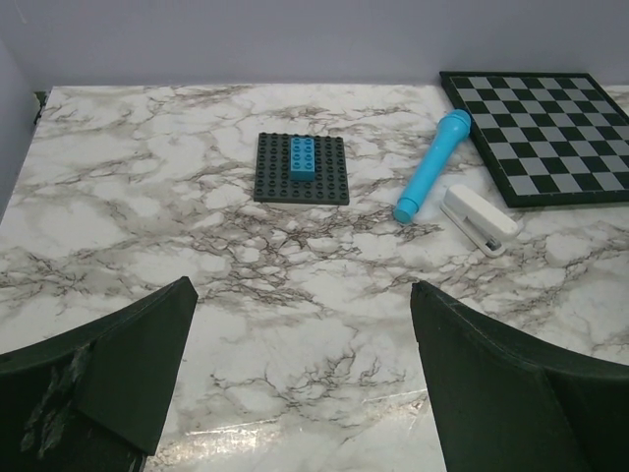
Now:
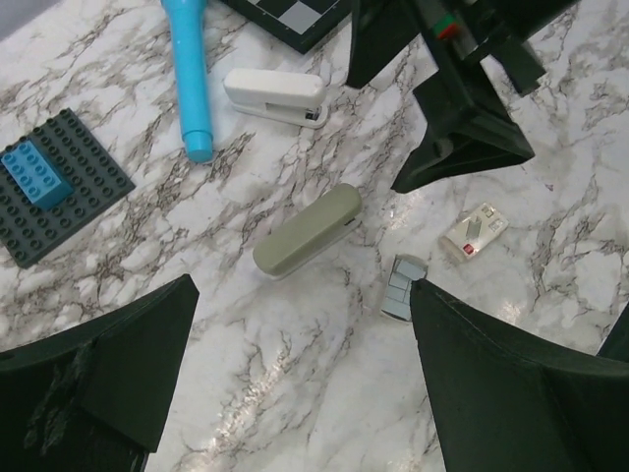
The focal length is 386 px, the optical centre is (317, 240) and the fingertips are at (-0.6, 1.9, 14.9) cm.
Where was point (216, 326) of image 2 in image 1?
[337, 320]
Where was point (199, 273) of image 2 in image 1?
[349, 281]
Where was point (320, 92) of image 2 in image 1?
[511, 235]
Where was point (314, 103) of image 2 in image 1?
[502, 239]
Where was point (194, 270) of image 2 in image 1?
[346, 277]
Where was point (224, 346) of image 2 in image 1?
[333, 336]
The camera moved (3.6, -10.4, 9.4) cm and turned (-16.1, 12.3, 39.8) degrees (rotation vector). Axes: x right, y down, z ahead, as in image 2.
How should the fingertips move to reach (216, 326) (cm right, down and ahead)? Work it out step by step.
Match in image 1: (337, 320)
Lens distortion: small
Corrected for the turn = (337, 320) rotated by (16.1, -12.3, -39.8) degrees = (270, 215)
Shift in y = 215 - 326 = -111 px
Pixels from centre = 215 - 240 = -25 px
Depth = (focal length × move down - pixels from centre × move ahead) / shift = (386 × (-10.4) - (-25) × 9.4) / (-111) = (-4014.4 - (-235)) / (-111) = -3779.4 / (-111) = 34.0 cm
Right of the camera = (x - centre x) × depth / focal length = (216 - 317) × 34.0 / 386 = -8.9 cm
Down from the camera = (y - centre y) × depth / focal length = (326 - 240) × 34.0 / 386 = 7.6 cm
From the fingertips = (right, down, depth) - fingertips = (-8.9, 7.6, 34.0) - (-0.6, 1.9, 14.9) = (-8.3, 5.7, 19.1) cm
Is that point where the fingertips would close? no
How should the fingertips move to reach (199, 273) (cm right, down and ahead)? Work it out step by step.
Match in image 1: (349, 281)
Lens distortion: small
Corrected for the turn = (349, 281) rotated by (16.1, -12.3, -39.8) degrees = (254, 178)
Shift in y = 178 - 273 = -95 px
Pixels from centre = 178 - 240 = -62 px
Depth = (focal length × move down - pixels from centre × move ahead) / shift = (386 × (-10.4) - (-62) × 9.4) / (-95) = (-4014.4 - (-582.8)) / (-95) = -3431.6 / (-95) = 36.1 cm
Right of the camera = (x - centre x) × depth / focal length = (199 - 317) × 36.1 / 386 = -11.0 cm
Down from the camera = (y - centre y) × depth / focal length = (273 - 240) × 36.1 / 386 = 3.1 cm
From the fingertips = (right, down, depth) - fingertips = (-11.0, 3.1, 36.1) - (-0.6, 1.9, 14.9) = (-10.4, 1.2, 21.2) cm
Is that point where the fingertips would close? no
